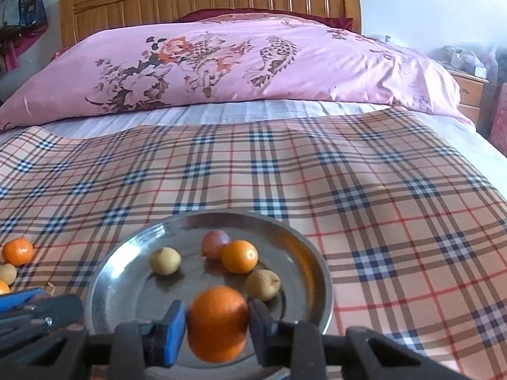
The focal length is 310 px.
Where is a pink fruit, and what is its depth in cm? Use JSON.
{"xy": [215, 240], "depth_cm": 31.0}
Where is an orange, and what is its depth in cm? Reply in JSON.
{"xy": [238, 255], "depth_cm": 29.1}
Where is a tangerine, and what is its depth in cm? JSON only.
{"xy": [217, 316], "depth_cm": 13.2}
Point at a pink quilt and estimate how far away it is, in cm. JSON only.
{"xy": [249, 55], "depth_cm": 76.3}
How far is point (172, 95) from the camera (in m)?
0.77
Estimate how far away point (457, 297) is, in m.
0.23
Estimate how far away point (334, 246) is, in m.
0.32
